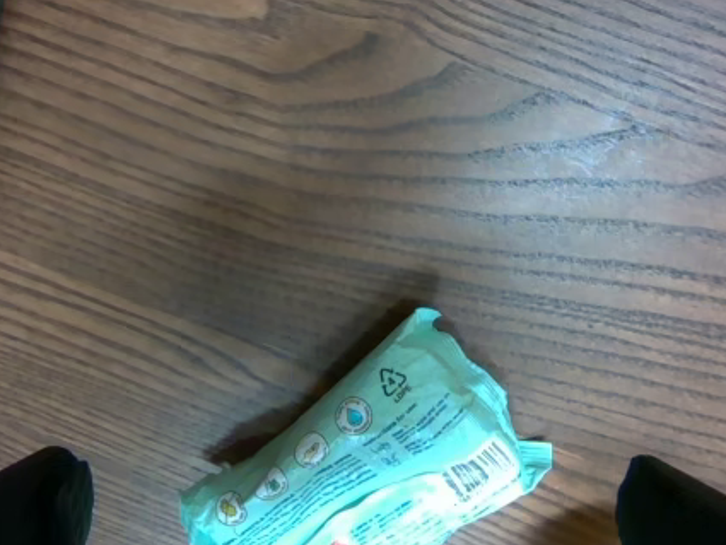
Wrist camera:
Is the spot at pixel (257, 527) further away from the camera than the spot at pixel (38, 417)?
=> no
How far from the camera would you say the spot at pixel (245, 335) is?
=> 0.215 metres
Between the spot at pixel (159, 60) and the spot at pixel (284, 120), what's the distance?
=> 0.050 metres
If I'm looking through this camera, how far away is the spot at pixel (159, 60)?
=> 0.199 metres
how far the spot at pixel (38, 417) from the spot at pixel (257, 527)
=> 0.109 metres
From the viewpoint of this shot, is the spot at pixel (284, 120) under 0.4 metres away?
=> yes
